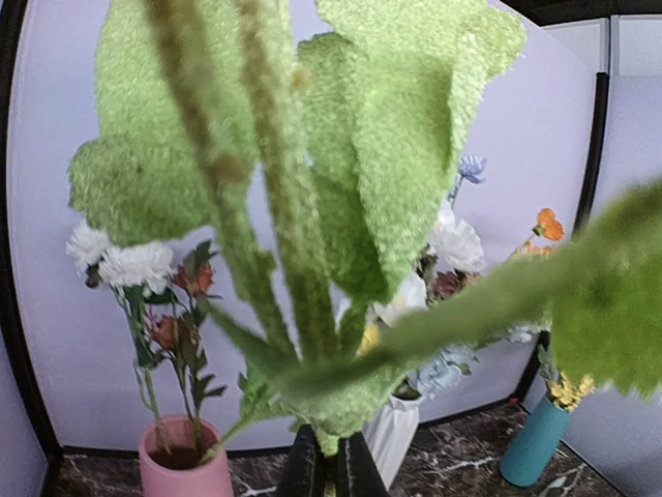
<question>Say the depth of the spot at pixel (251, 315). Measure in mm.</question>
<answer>541 mm.</answer>
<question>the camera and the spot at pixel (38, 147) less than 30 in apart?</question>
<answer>yes</answer>
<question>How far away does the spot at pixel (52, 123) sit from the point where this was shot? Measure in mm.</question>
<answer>It's roughly 364 mm from the lens.</answer>
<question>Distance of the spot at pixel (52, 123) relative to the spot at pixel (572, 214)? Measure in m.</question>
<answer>1.091 m or so.</answer>
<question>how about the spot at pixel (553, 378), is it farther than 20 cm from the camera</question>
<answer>yes</answer>
